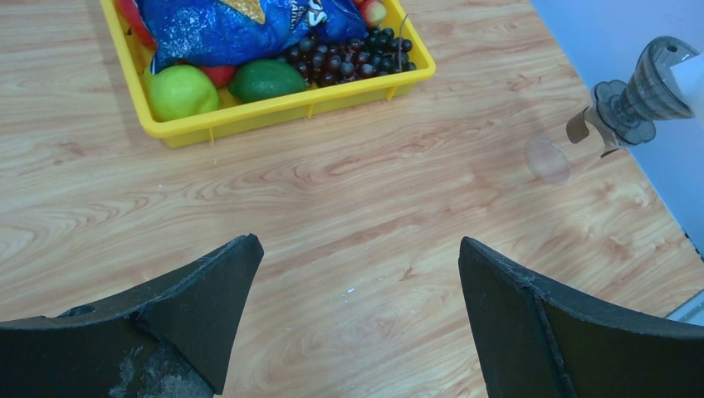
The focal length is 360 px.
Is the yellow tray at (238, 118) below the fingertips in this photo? No
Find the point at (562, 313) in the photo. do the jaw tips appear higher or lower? Higher
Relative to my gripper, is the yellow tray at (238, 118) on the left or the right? Left
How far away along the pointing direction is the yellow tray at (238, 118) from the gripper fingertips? 23.6 cm
